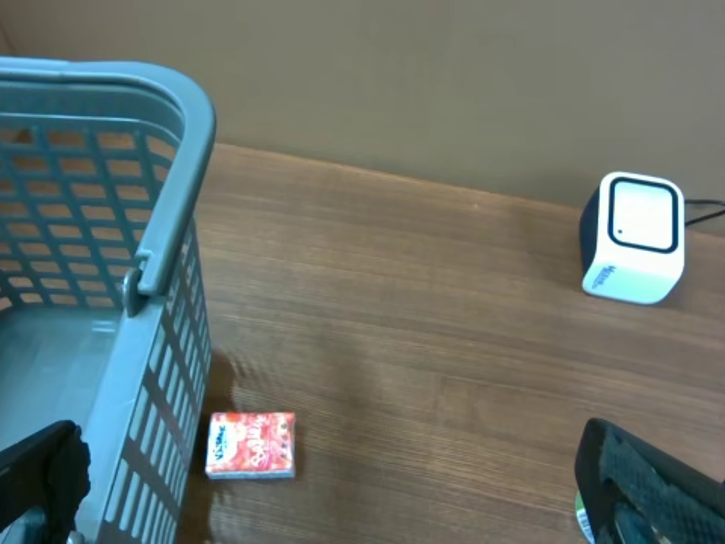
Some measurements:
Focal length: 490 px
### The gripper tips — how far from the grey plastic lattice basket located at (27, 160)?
363 millimeters.

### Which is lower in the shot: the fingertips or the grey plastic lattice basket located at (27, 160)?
The fingertips.

